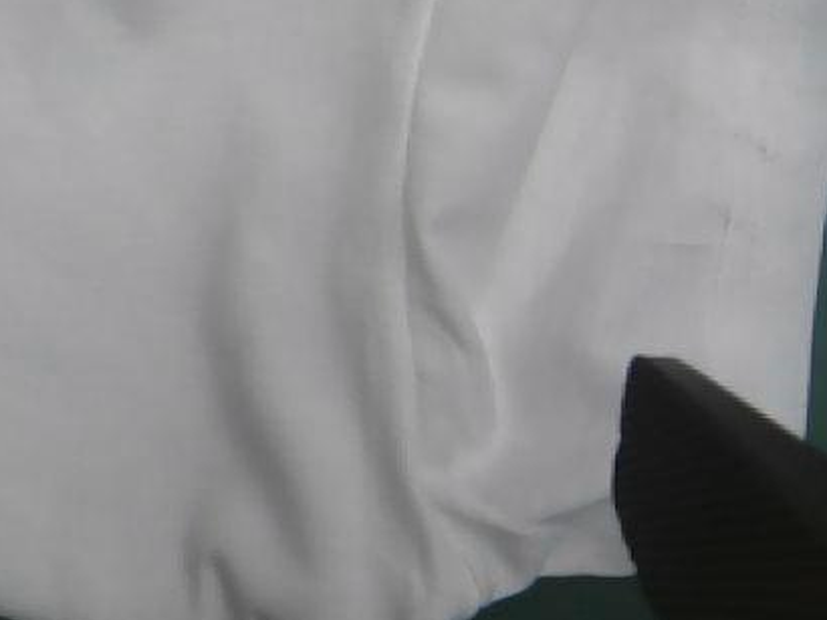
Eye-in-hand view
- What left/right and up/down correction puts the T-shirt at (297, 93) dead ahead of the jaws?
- 0.2 cm right and 1.2 cm up in the gripper's frame.
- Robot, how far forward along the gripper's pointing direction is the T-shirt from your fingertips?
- The T-shirt is 10.3 cm ahead.
